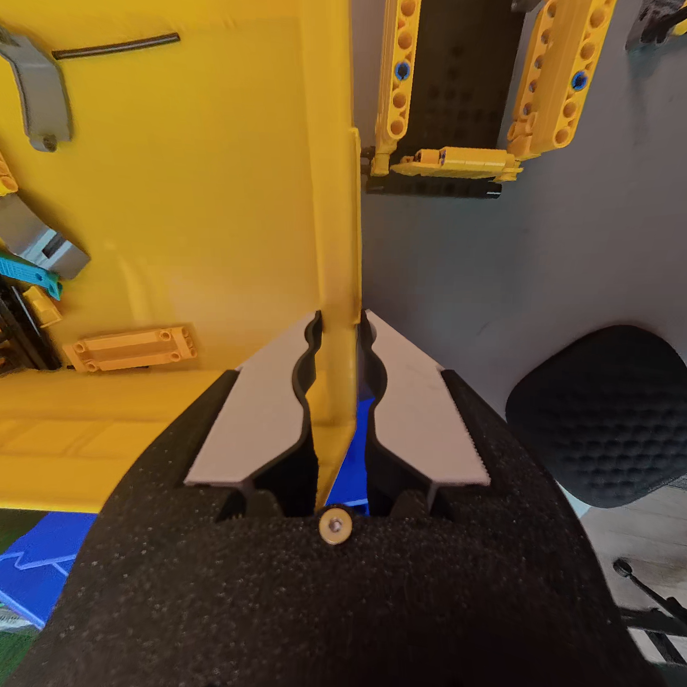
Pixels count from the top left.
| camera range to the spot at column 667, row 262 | 19.7 cm |
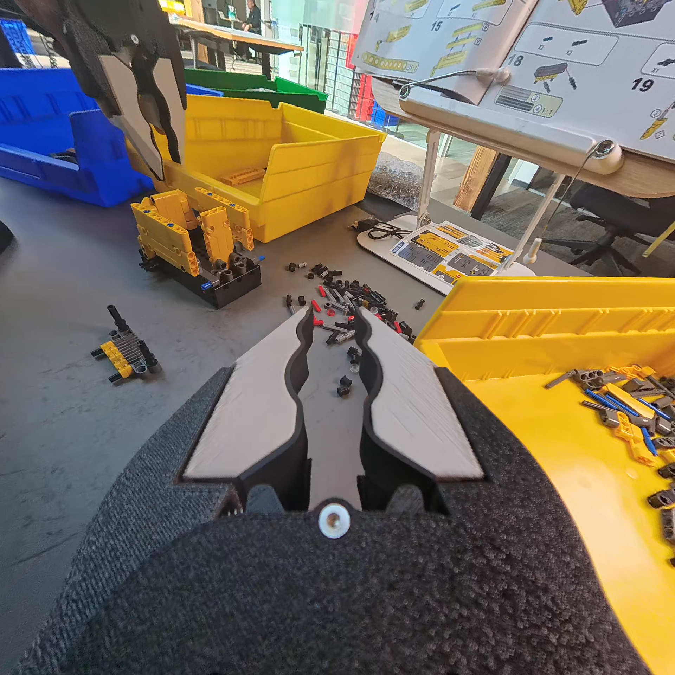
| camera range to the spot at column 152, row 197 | 26.1 cm |
